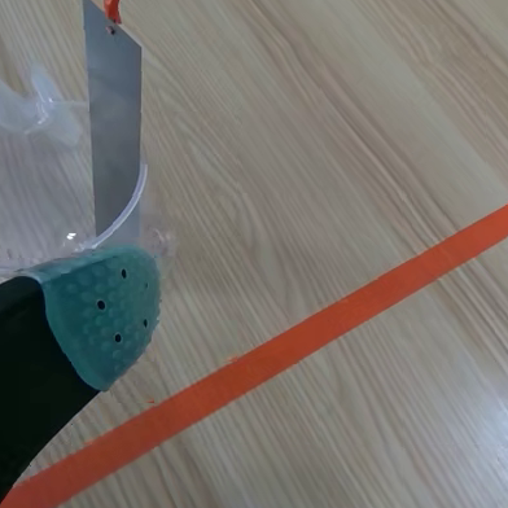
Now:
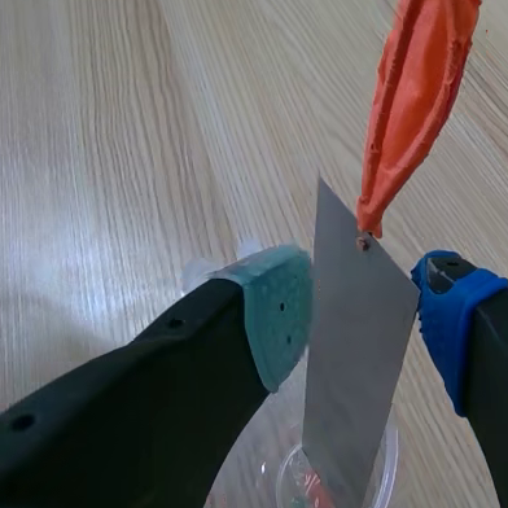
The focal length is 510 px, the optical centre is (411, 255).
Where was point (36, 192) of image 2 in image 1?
out of view
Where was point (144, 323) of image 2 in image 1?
out of view
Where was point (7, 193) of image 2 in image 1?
out of view
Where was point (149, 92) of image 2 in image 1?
out of view
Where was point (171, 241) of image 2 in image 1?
out of view
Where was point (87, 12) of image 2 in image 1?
out of view
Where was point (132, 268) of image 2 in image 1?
out of view
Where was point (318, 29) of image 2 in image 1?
out of view
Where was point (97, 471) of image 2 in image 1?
on the gripper
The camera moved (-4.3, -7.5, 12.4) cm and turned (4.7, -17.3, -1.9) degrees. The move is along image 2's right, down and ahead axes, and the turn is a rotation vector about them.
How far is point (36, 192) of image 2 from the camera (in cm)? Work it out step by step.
Match in image 1: out of view, so can't triangulate
Depth by eye ≈ 35.3 cm
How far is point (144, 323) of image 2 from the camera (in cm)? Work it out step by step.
Match in image 1: out of view, so can't triangulate
Depth by eye ≈ 28.5 cm
